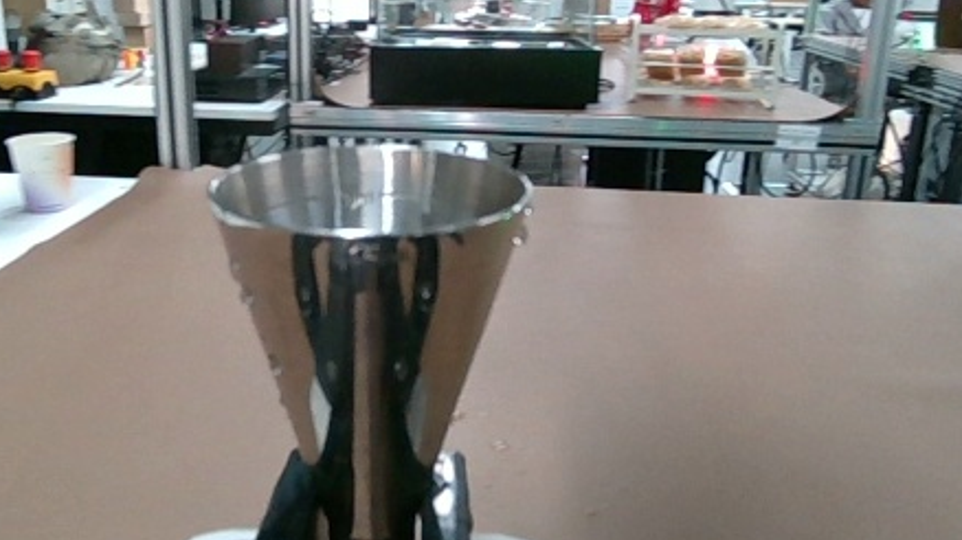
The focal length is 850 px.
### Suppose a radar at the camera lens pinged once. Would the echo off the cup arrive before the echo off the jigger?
no

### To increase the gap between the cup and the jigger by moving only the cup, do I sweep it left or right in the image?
left

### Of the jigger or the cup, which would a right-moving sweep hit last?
the jigger

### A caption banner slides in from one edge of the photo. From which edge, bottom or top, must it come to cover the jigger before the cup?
bottom

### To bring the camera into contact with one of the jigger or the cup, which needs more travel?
the cup

